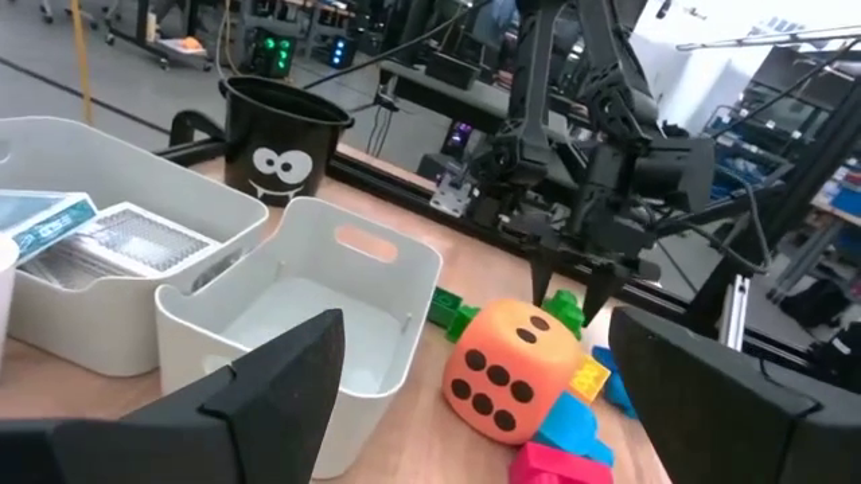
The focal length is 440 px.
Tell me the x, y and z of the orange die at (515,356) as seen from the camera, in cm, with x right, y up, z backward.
[5.6, -7.6, -29.9]
